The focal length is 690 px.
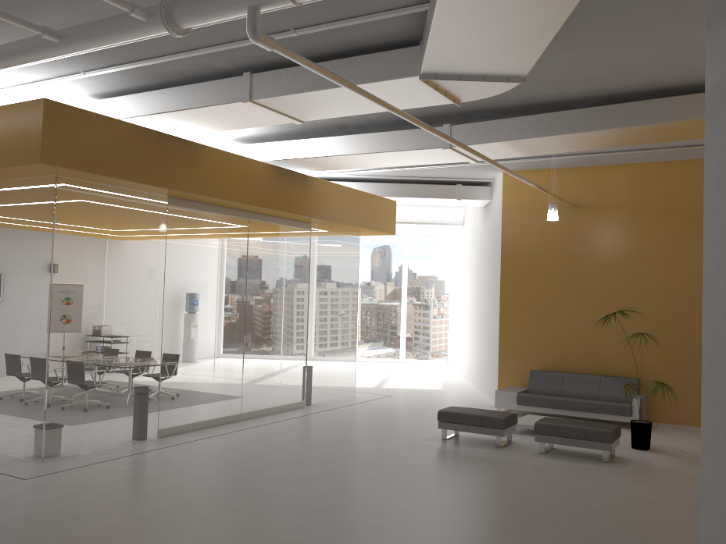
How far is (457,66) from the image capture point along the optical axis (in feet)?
20.6

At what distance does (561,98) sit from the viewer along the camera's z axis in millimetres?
8472

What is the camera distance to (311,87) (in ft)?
23.6

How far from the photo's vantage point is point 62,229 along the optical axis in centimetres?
811

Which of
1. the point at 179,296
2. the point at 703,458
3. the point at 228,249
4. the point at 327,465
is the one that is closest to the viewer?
the point at 703,458

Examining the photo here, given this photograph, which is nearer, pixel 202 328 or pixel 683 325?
pixel 202 328

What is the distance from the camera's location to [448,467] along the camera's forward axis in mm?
8180

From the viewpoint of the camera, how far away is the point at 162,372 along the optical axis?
373 inches

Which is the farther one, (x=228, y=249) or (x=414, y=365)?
(x=414, y=365)

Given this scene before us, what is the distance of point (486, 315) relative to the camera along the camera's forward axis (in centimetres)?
1471

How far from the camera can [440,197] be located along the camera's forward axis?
47.7ft

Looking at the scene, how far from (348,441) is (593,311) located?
5.44 metres

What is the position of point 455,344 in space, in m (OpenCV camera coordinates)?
(2.64, 2.08, 19.78)

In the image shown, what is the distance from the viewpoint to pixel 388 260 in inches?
843

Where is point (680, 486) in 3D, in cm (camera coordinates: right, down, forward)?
(351, 238, 761)

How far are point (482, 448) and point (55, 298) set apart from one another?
570cm

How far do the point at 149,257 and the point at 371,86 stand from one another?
406 cm

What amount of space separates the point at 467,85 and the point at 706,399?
3604 millimetres

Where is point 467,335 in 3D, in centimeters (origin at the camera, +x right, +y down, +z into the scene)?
(263, 159, 1737)

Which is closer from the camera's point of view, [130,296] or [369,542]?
[369,542]

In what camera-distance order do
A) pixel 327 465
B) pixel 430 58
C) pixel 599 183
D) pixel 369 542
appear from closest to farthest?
pixel 369 542 → pixel 430 58 → pixel 327 465 → pixel 599 183

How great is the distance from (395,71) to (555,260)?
7.10m

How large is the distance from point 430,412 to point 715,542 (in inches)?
291
